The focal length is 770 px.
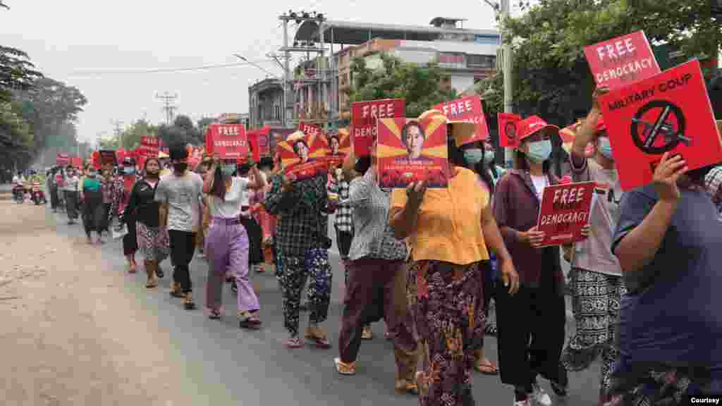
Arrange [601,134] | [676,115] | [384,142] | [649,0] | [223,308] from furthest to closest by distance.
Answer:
[649,0]
[223,308]
[601,134]
[384,142]
[676,115]

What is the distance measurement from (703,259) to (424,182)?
4.49ft

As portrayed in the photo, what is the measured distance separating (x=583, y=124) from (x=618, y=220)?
1417mm

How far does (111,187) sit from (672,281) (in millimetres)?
14867

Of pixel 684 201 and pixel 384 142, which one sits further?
pixel 384 142

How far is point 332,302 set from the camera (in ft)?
28.7

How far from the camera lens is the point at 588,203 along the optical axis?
4.57 m

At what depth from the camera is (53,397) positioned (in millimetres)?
5289

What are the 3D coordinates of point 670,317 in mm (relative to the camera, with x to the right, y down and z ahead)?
(1058, 391, 2613)

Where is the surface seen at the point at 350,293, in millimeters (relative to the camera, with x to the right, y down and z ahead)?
(-80, 663, 5602)

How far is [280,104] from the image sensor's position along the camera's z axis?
78438mm

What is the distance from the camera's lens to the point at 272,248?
1031 centimetres

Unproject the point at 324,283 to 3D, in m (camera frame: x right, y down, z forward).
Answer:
(-0.32, 0.70, 6.73)

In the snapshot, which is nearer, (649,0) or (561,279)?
(561,279)

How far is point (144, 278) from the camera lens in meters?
10.9

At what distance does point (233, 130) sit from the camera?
8188 millimetres

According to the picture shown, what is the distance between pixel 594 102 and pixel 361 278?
2.28 meters

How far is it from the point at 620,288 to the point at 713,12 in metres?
9.25

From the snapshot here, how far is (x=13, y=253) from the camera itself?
15.0m

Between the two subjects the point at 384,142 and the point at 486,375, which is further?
the point at 486,375

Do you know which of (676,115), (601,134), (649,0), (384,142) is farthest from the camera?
(649,0)

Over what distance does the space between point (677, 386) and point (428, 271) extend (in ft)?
5.23

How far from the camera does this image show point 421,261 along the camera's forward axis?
4047 mm
